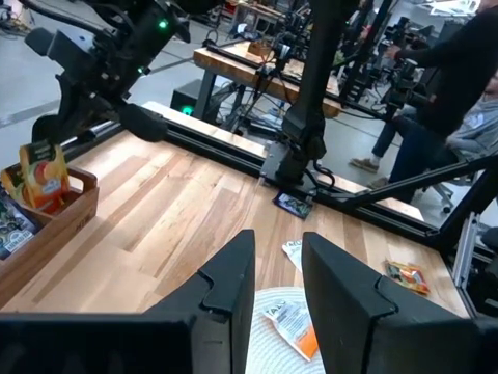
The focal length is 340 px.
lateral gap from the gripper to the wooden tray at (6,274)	24.5 centimeters left
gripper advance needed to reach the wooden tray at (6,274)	17.1 centimeters
